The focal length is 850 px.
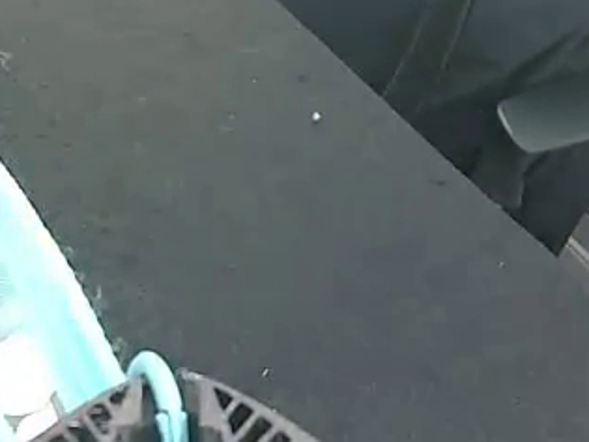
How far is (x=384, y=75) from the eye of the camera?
2.404ft

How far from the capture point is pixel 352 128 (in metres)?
0.492

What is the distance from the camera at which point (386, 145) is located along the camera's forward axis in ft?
1.616

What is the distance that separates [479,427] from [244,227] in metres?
0.147

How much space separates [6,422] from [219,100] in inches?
13.13

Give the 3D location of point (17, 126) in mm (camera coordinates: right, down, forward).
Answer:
(-136, -47, 412)

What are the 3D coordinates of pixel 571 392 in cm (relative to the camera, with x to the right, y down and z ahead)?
(13.7, 8.5, 43.2)

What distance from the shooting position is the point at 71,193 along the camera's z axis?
40.0 centimetres

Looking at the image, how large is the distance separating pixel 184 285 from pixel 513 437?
17.0cm

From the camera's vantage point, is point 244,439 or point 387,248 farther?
point 387,248

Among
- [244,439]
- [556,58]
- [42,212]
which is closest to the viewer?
[244,439]

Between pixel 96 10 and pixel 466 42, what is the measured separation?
0.348m

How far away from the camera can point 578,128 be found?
77.5 centimetres

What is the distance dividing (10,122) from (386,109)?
8.60 inches

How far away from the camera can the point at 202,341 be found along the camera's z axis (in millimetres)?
377

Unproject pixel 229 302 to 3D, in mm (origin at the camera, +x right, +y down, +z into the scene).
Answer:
(-31, 38, 394)

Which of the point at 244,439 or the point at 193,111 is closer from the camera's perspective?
the point at 244,439

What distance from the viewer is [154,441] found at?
0.399 feet

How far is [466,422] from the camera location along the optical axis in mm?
400

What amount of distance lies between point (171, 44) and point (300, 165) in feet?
0.341

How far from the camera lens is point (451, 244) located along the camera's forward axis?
464 mm

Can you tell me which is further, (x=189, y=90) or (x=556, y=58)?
(x=556, y=58)

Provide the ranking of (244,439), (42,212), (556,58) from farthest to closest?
(556,58) → (42,212) → (244,439)
